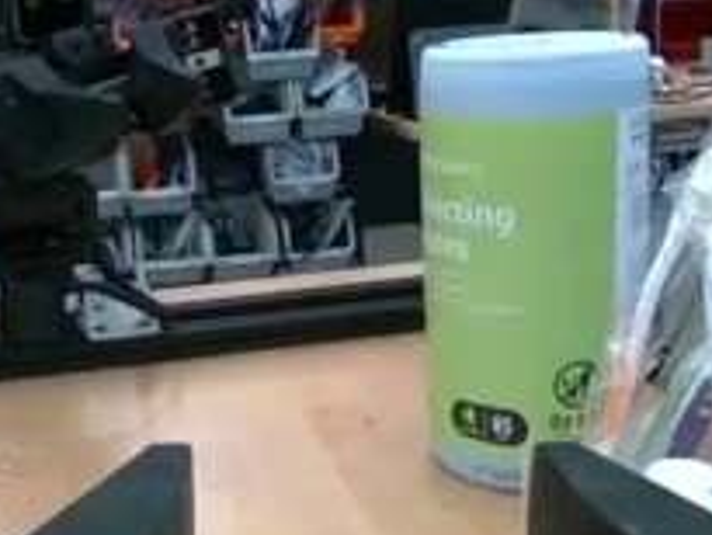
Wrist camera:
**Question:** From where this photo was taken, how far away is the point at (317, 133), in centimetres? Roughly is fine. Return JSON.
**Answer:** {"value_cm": 232}

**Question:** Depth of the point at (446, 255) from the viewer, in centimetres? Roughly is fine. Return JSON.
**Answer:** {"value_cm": 54}

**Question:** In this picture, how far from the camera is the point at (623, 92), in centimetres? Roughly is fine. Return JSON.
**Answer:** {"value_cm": 51}

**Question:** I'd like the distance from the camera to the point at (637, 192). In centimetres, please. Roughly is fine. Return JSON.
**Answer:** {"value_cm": 52}

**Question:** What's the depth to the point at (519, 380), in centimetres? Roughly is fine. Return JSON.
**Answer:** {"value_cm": 53}

